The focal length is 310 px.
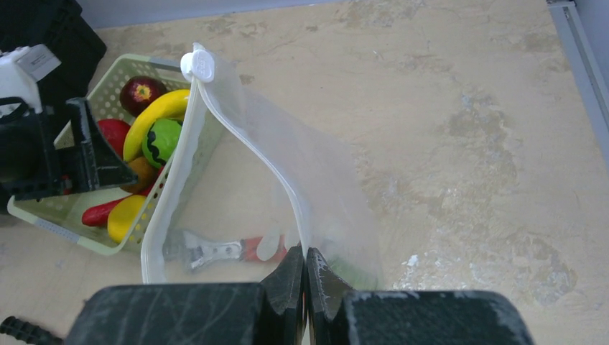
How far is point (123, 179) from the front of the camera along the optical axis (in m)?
0.384

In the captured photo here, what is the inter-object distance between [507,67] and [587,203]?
0.228 meters

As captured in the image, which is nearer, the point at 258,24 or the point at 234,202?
the point at 234,202

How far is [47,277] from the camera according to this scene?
0.466 metres

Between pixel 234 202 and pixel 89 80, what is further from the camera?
pixel 89 80

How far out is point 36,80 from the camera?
32.0 centimetres

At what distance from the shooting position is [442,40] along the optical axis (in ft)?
1.716

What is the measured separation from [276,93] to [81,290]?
1.383 feet

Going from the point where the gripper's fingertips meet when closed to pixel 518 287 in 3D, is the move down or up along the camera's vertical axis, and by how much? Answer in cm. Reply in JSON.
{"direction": "down", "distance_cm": 9.1}

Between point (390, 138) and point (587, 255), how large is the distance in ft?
0.894

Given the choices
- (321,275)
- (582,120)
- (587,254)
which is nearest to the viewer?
(321,275)

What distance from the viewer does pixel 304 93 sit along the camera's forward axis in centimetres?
52.6

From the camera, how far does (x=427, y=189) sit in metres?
0.421

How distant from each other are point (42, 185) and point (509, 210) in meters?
0.529

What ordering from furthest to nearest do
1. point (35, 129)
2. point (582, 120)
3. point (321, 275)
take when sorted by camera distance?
point (582, 120)
point (35, 129)
point (321, 275)

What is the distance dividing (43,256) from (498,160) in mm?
692

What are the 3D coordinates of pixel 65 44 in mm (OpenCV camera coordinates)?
(-446, -240, 561)

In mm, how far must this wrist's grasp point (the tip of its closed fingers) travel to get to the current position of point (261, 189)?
311

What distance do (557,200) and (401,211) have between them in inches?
7.54

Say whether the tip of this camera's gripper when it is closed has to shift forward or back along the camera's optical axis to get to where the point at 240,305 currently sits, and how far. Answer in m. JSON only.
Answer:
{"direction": "back", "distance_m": 0.113}

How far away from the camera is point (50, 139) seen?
31.0cm

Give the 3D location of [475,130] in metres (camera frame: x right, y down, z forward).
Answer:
(0.238, -0.066, 0.445)

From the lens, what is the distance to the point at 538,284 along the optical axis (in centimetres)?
35.2

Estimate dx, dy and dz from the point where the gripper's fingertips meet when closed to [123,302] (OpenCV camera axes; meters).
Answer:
(-0.017, -0.023, -0.114)

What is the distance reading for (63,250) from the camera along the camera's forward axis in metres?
0.480

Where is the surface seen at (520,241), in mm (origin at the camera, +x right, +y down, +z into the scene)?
(255, 78, 374)

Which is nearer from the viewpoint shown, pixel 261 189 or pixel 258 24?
pixel 261 189
